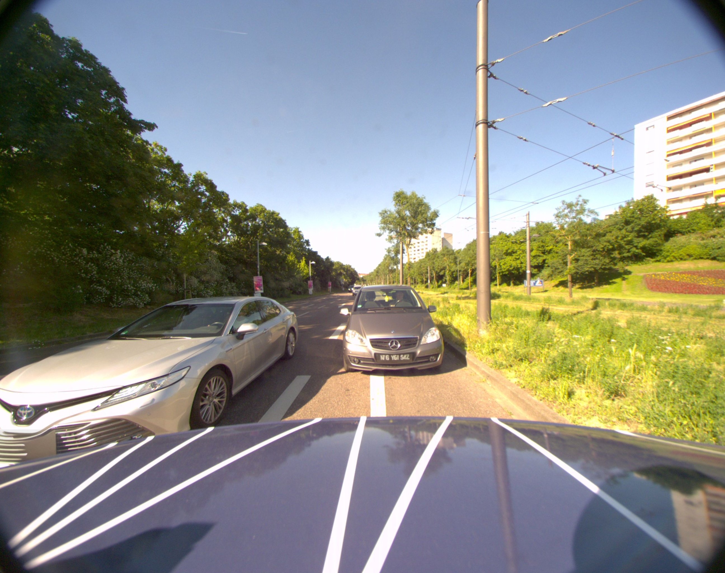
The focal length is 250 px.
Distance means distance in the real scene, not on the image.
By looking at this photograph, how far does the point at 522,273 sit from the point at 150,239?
59812mm

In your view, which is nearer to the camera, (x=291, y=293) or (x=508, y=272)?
(x=291, y=293)

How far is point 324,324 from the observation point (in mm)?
11563

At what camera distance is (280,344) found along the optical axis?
16.6 feet

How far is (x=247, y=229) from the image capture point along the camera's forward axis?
27.4 meters

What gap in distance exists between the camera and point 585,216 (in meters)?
17.8

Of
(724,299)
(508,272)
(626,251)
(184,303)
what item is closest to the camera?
(184,303)

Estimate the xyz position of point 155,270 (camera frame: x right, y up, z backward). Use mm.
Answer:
(-14507, 1320, -17741)

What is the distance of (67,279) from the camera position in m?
12.5

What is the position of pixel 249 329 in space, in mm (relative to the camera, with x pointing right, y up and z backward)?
(-1931, -672, -4280)

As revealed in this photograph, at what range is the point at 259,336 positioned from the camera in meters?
4.28

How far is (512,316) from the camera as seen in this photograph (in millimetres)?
10264

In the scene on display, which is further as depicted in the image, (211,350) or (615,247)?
(615,247)

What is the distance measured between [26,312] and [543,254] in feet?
193

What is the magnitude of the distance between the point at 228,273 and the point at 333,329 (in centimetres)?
2158

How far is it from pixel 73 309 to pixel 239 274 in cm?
1777

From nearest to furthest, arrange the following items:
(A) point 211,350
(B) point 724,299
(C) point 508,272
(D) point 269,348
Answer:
(A) point 211,350
(D) point 269,348
(B) point 724,299
(C) point 508,272

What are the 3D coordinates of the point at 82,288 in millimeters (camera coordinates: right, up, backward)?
(-14293, 21, -12942)

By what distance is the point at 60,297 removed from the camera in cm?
1216

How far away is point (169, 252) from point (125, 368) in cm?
2211

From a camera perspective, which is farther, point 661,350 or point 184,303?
point 184,303

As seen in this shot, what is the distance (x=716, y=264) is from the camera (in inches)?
1204

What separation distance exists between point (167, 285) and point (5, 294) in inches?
334
